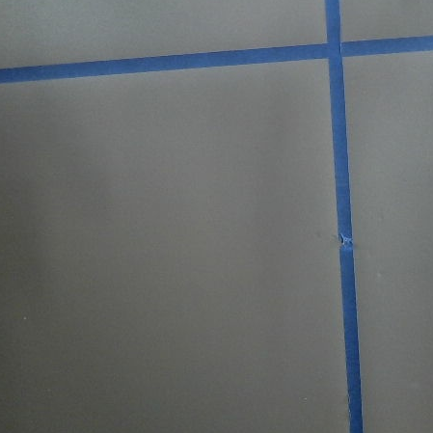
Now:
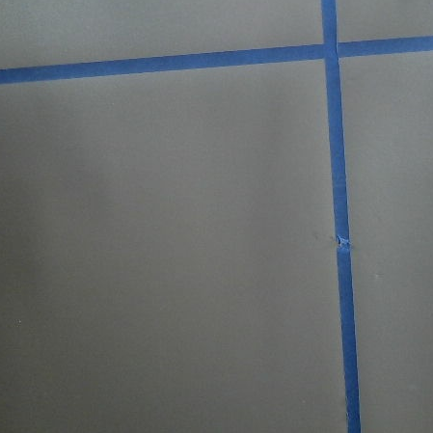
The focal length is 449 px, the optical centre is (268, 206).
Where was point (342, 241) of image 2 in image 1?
[345, 240]
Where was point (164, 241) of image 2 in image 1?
[168, 239]
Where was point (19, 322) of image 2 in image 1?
[24, 319]
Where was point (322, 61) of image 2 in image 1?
[326, 60]
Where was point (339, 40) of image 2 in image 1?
[343, 39]
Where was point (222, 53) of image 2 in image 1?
[226, 52]
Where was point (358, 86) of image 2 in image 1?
[361, 85]
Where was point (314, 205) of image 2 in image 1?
[317, 204]
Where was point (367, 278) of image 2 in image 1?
[370, 276]
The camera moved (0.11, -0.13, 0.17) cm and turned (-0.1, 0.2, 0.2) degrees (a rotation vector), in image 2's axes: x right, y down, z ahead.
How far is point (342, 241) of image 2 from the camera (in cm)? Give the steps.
Same point in image 1: (345, 240)
Lens distortion: small
Corrected for the turn = (345, 240) rotated by (0.1, -0.2, -0.2) degrees = (343, 239)
Shift in y = 239 - 241 = -2 px, too small to triangulate
Depth by eye ≈ 31.2 cm
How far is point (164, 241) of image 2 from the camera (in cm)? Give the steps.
Same point in image 1: (168, 239)
Lens distortion: small
Corrected for the turn = (168, 239) rotated by (0.1, -0.2, -0.2) degrees = (166, 239)
Shift in x = 166 - 164 = 2 px, too small to triangulate
Depth by eye ≈ 31.2 cm
